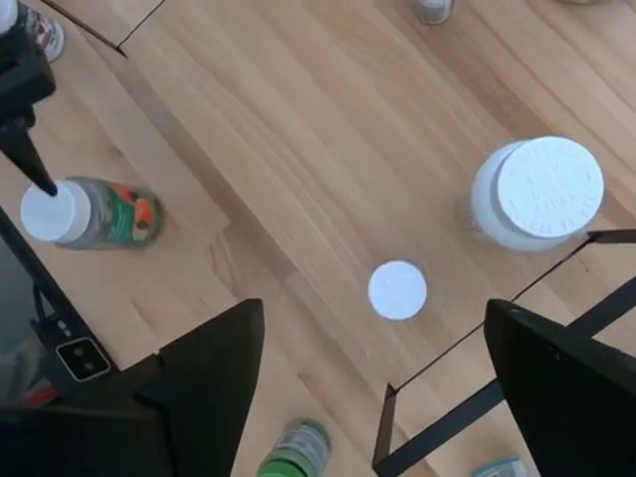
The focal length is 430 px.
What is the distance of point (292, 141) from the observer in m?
0.377

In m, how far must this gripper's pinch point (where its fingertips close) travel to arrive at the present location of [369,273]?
0.253

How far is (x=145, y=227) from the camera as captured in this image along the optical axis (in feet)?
1.376

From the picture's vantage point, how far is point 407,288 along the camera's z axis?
10.90 inches

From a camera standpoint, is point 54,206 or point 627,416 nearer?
point 627,416

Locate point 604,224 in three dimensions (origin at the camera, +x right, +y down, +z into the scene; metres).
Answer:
(0.252, -0.012, 0.361)

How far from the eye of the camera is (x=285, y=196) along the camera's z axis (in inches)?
14.84

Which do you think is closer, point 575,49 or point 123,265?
point 575,49

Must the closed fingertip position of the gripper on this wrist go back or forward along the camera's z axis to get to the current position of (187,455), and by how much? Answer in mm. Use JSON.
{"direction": "back", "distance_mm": 42}

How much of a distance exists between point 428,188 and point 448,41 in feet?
0.496

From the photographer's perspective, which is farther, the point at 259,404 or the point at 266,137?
the point at 259,404

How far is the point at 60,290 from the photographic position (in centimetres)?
48.0

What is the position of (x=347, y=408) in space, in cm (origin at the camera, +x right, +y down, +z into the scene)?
(2.9, 16.2, 40.5)

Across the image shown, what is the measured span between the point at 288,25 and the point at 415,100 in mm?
132

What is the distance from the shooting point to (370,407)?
0.401m

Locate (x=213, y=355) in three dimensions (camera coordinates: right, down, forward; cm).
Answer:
(-1.8, 2.0, 7.5)

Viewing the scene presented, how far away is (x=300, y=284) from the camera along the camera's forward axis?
1.373ft

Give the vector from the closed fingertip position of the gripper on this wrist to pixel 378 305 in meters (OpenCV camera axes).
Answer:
(0.024, 0.024, 0.172)

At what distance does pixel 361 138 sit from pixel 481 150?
100 millimetres

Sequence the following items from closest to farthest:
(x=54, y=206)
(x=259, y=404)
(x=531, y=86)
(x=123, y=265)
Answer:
(x=54, y=206) < (x=531, y=86) < (x=259, y=404) < (x=123, y=265)

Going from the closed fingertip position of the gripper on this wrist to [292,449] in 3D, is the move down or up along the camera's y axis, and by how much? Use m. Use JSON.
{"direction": "down", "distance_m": 0.155}

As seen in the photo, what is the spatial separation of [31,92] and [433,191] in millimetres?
280

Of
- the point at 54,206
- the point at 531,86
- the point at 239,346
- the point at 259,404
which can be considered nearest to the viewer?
the point at 239,346

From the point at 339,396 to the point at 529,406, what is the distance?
1.131 ft

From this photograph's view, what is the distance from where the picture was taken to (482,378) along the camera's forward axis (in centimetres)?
38.0

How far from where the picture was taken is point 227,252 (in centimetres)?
43.6

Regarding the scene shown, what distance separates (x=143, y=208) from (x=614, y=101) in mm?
438
